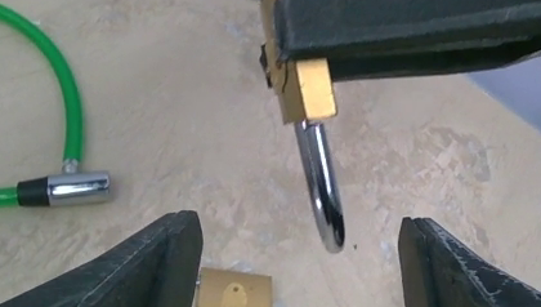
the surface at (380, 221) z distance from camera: 0.463 meters
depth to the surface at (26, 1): 0.506 meters
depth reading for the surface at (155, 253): 0.113 meters
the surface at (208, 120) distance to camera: 0.480 meters
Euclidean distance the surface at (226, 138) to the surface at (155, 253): 0.363 meters
